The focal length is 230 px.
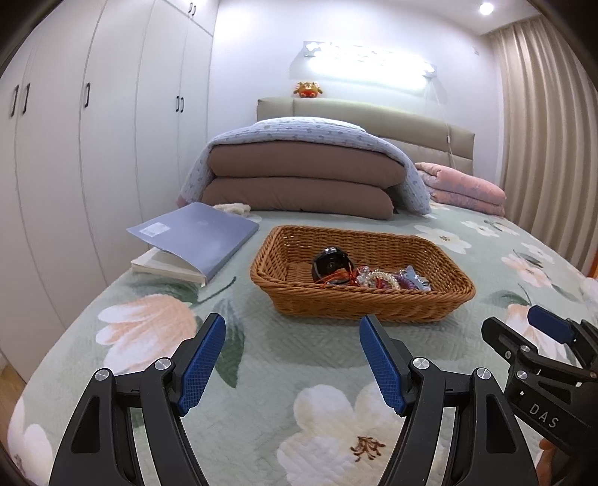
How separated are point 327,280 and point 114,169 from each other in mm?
1181

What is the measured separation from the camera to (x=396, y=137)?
1.471 m

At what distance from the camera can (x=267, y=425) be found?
15.1cm

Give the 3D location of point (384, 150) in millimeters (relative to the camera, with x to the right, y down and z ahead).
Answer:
(281, -328, 627)

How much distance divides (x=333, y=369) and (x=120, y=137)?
1316 mm

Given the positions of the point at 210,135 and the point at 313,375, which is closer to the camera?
the point at 313,375

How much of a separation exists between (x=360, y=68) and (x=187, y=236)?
1.969 m

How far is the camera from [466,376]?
0.209ft

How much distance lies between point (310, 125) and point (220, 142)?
10.85 inches

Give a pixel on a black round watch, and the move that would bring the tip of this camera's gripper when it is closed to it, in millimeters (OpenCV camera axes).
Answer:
(331, 264), offset (52, -23, 187)

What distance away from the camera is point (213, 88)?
155.7cm

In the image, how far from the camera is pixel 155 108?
101.0cm

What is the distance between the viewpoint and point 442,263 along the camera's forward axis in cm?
30.5

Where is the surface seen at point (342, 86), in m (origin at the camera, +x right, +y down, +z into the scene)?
(0.395, -1.383, 1.485)

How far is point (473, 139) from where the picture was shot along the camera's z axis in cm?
136.1

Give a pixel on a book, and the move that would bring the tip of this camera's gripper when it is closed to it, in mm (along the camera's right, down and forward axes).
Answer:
(194, 239), offset (-175, -63, 250)

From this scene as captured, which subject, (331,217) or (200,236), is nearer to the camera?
(200,236)

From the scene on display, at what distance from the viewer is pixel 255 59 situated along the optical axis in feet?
4.668

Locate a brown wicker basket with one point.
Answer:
(284, 288)

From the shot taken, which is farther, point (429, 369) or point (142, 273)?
point (142, 273)
